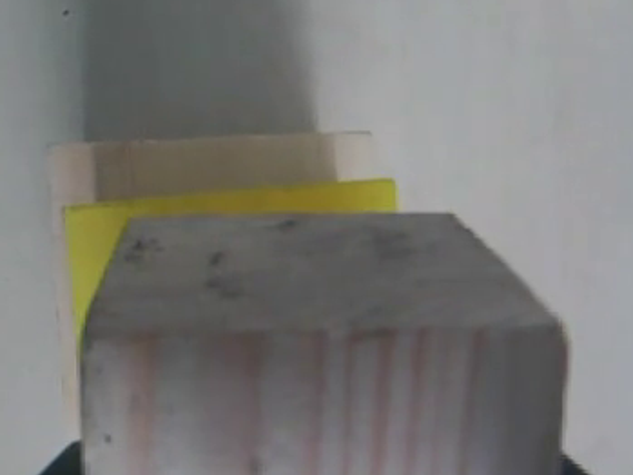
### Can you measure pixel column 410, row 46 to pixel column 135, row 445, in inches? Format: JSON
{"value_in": 9.7}

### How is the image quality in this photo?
The photo is rather dim and soft, with the nearest object looking blurry.

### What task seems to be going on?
Stacking or unstacking blocks

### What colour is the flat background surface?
Pale grey or white

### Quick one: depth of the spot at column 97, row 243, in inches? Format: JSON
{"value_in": 6.2}

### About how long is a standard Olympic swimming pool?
A standard Olympic swimming pool is 50 metres long.

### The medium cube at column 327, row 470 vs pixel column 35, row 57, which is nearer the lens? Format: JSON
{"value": "medium cube at column 327, row 470"}

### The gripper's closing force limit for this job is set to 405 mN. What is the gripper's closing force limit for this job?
The gripper's closing force limit is 405 mN.

